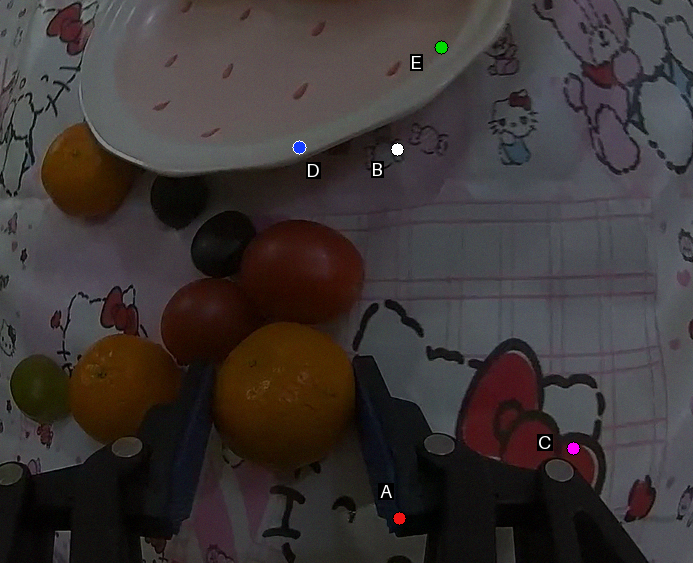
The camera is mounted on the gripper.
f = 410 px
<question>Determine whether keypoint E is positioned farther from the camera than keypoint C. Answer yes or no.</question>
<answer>yes</answer>
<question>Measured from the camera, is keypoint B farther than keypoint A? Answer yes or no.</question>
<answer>yes</answer>
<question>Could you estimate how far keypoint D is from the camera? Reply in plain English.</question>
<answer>Keypoint D is at a depth of 11.1cm.</answer>
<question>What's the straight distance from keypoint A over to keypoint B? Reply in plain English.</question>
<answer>From keypoint A to keypoint B it is 10.8cm.</answer>
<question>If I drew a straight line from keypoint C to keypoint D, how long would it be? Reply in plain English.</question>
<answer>Measured point to point, keypoint C and keypoint D are 11.3cm apart.</answer>
